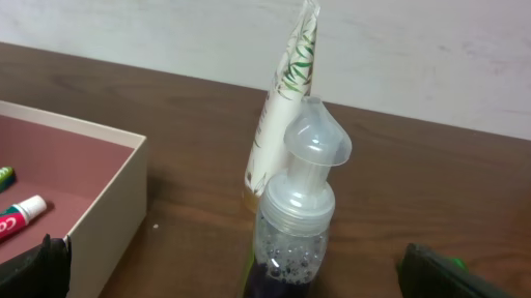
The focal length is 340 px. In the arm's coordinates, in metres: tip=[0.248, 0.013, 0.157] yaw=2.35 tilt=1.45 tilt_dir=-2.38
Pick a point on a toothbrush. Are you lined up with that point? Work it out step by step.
Toothbrush: pixel (0, 179)
Where the gripper would land if lowered straight down: below the image
Gap right in the image ~ -0.203 m
Gap up in the image ~ 0.180 m
Image right, in the arm's axes = (cos(yaw), sin(yaw)) = (cos(2.35), sin(2.35)) = (-0.703, 0.711)
Image up, in the arm's axes = (-sin(yaw), cos(yaw)) = (-0.711, -0.703)
Move = gap right * image right + gap up * image up = -0.203 * (-0.703, 0.711) + 0.180 * (-0.711, -0.703) = (0.015, -0.271) m
Target = tip + move = (0.248, 0.013) + (0.015, -0.271) = (0.263, -0.258) m
Distance to move = sqrt(0.015**2 + (-0.271)**2) = 0.271 m
Lined up (within 0.02 m)? 0.271 >= 0.02, so no
